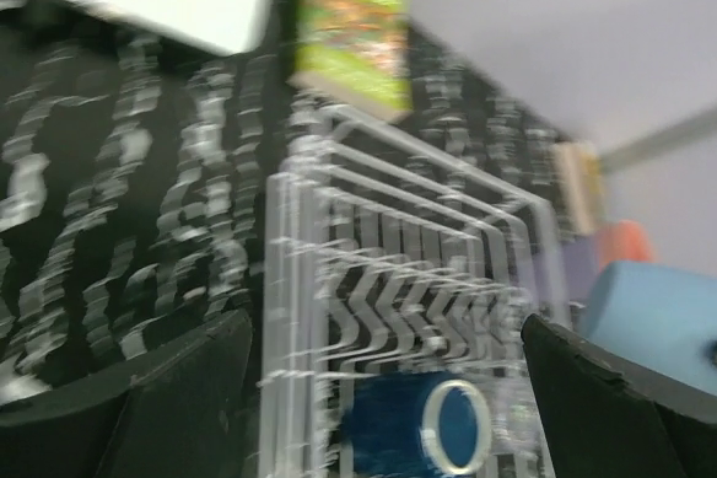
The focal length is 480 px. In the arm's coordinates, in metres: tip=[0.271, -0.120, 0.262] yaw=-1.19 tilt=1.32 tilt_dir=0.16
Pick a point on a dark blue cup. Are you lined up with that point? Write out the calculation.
Dark blue cup: at (415, 427)
Spot straight below the gripper: (146, 389)
Error right in the image ≈ 0.157 m
Error up in the image ≈ -0.021 m
Image right, in the arm's axes = (cos(yaw), sin(yaw)) = (cos(-1.19), sin(-1.19)) = (0.372, -0.928)
Image up, in the arm's axes = (-sin(yaw), cos(yaw)) = (0.928, 0.372)
Move = error right · image right + error up · image up = 0.157 · (0.372, -0.928) + (-0.021) · (0.928, 0.372) = (0.039, -0.154) m
Goal = tip + move = (0.271, -0.120) + (0.039, -0.154) = (0.310, -0.274) m
Length of the move = √(0.039² + (-0.154)²) = 0.159 m
Lined up (within 0.02 m)? 0.159 ≥ 0.02, so no
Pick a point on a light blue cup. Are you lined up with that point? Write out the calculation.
Light blue cup: at (661, 318)
Spot straight below the gripper: (146, 389)
Error right in the image ≈ 0.166 m
Error up in the image ≈ 0.028 m
Image right, in the arm's axes = (cos(yaw), sin(yaw)) = (cos(-1.19), sin(-1.19)) = (0.372, -0.928)
Image up, in the arm's axes = (-sin(yaw), cos(yaw)) = (0.928, 0.372)
Move = error right · image right + error up · image up = 0.166 · (0.372, -0.928) + 0.028 · (0.928, 0.372) = (0.088, -0.144) m
Goal = tip + move = (0.271, -0.120) + (0.088, -0.144) = (0.359, -0.264) m
Length of the move = √(0.088² + (-0.144)²) = 0.169 m
Lined up (within 0.02 m)? 0.169 ≥ 0.02, so no
